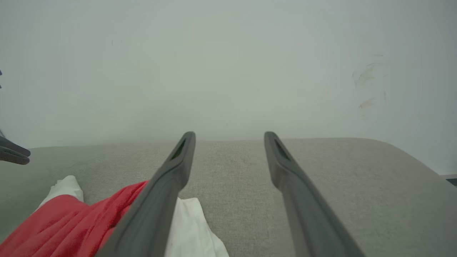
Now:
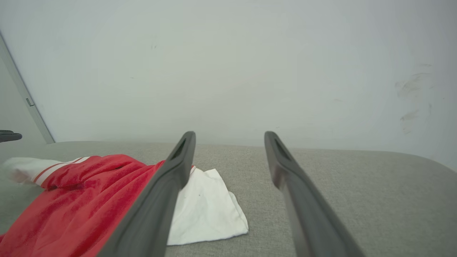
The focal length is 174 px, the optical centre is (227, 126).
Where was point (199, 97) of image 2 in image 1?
[165, 93]
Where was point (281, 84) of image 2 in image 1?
[247, 77]
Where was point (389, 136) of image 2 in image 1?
[349, 123]
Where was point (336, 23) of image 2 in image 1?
[295, 15]
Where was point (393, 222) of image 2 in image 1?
[344, 202]
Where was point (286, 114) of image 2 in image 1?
[253, 107]
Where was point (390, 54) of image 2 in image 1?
[346, 45]
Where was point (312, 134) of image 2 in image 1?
[280, 125]
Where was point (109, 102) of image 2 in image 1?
[68, 101]
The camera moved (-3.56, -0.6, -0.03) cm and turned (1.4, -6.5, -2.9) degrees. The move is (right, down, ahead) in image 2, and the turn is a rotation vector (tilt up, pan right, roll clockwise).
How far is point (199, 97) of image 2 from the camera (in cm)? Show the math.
In image 1: (165, 93)
Lens distortion: small
Without the rotation = (165, 93) rotated by (-1.4, 6.5, 2.9) degrees = (188, 96)
Parallax in x = 188 - 199 = -11 px
Pixels from centre = 188 - 227 = -39 px
Depth = (focal length * move right - pixels from centre * move ahead) / parallax = (174 * (-3.56) - (-39) * (-0.03)) / (-11) = (-619.44 - 1.17) / (-11) = -620.61 / (-11) = 56.4 cm
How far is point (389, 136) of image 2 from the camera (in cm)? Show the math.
In image 1: (349, 123)
Lens distortion: too large to triangulate
Estimated depth ≈ 51.4 cm
